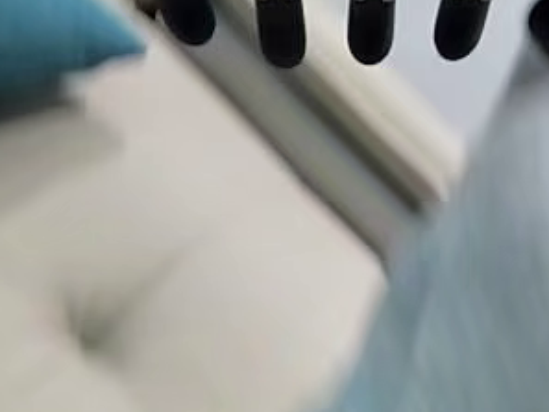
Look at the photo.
### In this picture, how far from the camera is point (527, 141)? No need to be exact. Tell me briefly.
It's roughly 0.11 m from the lens.

### Need depth of point (542, 375) from the camera. No need to be exact. Tell me briefly.
0.10 m from the camera.

### Compare point (472, 23) with point (516, 74): which one is closer to the camera? Tell me briefly.
Looks like point (516, 74).

### From where this photo was taken, how far away is point (372, 405)? No need to be exact. Tell me briefly.
It's 0.12 m away.

### need distance point (516, 74) to point (392, 283)
No need to be exact. Tell me briefly.
Around 0.05 m.

